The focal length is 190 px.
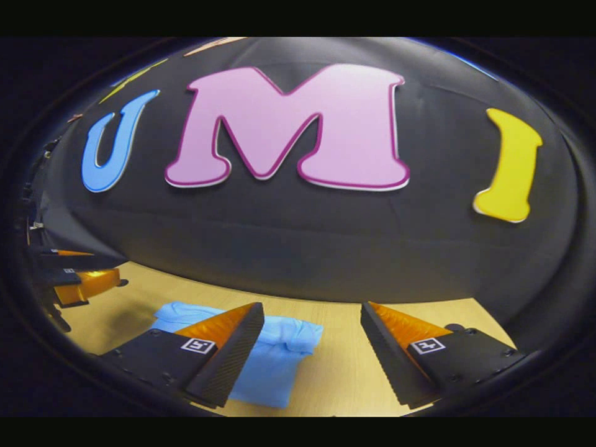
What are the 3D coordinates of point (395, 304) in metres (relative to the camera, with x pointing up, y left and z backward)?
(-0.207, -0.222, -0.347)

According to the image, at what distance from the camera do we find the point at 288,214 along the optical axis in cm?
25.9

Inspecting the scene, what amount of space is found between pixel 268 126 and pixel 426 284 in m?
0.415

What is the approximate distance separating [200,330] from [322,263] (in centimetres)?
23.8

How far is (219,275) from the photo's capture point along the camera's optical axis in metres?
0.362

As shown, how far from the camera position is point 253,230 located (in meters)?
0.281

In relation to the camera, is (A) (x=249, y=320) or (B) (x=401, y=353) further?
(A) (x=249, y=320)

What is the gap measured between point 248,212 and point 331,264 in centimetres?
16.1

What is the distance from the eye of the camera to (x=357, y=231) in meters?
0.259

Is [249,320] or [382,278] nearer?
[249,320]

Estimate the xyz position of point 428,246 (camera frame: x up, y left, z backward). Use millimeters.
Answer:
(-38, -213, -251)

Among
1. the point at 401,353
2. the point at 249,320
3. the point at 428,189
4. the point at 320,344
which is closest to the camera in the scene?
the point at 401,353

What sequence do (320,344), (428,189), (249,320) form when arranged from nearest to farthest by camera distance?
(249,320) → (428,189) → (320,344)

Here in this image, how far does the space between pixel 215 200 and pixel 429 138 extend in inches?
12.62

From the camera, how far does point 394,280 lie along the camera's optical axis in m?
0.300

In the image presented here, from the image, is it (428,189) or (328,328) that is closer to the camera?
(428,189)

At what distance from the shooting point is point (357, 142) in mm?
197

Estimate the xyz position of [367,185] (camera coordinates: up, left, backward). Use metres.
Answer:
(0.055, -0.087, -0.222)

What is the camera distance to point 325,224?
0.260 meters

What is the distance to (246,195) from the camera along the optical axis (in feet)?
0.824

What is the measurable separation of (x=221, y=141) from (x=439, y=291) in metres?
0.528

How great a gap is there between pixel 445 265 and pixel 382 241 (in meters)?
0.165

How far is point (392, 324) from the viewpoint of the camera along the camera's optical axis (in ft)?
0.300
